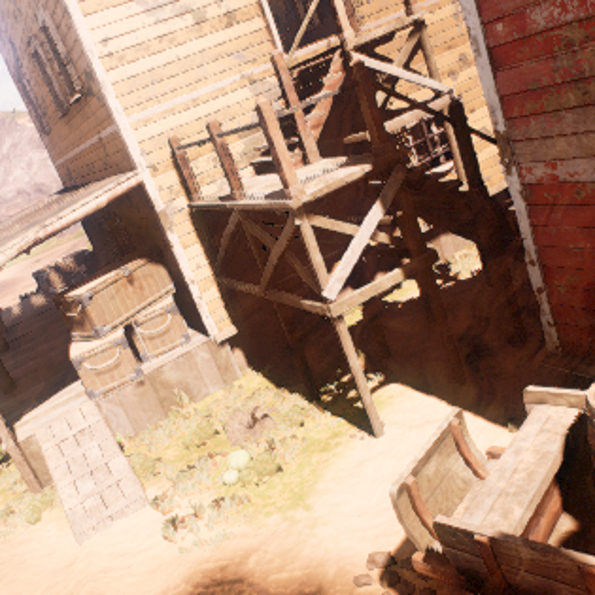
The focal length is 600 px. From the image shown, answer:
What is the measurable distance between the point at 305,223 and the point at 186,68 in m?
4.60

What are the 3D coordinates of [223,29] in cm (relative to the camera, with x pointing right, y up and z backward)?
(-130, 460, -1028)

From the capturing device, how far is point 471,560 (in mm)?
4142

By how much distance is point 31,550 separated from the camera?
329 inches

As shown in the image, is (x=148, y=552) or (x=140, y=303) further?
(x=140, y=303)

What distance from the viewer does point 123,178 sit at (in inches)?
386

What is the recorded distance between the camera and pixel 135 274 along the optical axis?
10.7 meters

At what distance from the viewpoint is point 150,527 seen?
794 cm

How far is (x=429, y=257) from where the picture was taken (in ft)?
26.2

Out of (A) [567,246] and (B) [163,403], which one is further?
(B) [163,403]

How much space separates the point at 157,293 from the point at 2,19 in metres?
9.05

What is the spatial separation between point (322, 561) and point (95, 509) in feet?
12.4

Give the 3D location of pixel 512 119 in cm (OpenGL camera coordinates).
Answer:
(195, 163, -576)

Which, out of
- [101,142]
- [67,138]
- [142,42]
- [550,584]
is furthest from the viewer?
[67,138]

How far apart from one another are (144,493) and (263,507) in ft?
6.84

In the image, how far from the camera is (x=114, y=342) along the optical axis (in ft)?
32.9

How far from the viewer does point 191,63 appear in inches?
397

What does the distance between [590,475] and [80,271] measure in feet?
57.9

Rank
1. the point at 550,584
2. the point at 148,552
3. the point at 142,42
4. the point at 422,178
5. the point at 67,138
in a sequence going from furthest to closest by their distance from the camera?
the point at 67,138 → the point at 142,42 → the point at 422,178 → the point at 148,552 → the point at 550,584

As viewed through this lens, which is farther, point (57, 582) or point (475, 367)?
point (475, 367)

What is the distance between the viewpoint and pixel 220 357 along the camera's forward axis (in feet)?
36.2

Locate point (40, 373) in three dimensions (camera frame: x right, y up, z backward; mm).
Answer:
(-5596, -1631, -12623)

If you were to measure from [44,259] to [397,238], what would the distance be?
3694 cm
